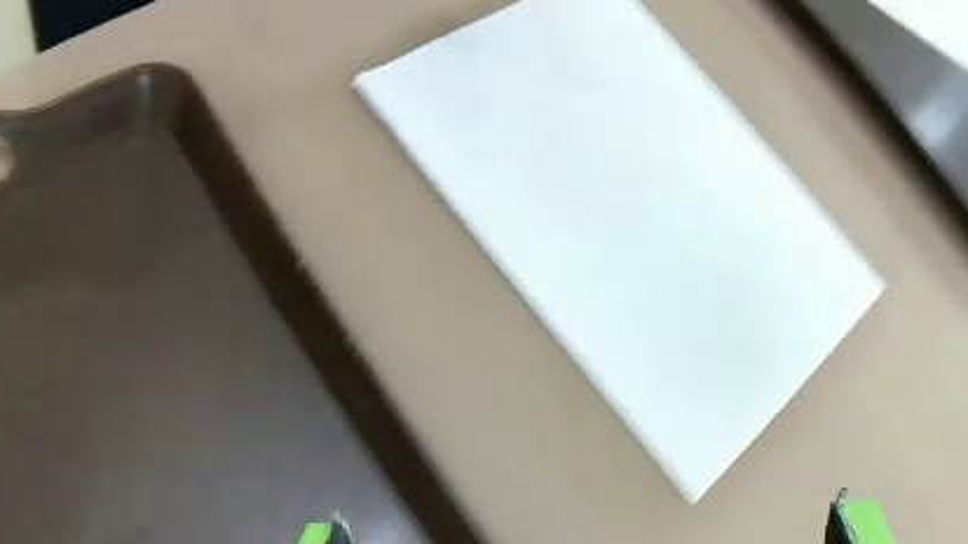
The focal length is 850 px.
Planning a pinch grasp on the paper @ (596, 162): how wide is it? 29.3cm
